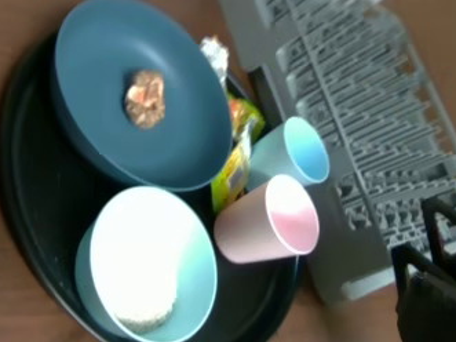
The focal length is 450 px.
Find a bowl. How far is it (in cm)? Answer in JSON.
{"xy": [146, 236], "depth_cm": 39.0}
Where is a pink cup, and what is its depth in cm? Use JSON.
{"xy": [267, 225], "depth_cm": 38.8}
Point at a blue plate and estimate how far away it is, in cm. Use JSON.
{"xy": [121, 39], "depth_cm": 46.2}
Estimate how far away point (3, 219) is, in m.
0.326
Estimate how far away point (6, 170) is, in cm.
33.3
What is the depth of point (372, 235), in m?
0.499
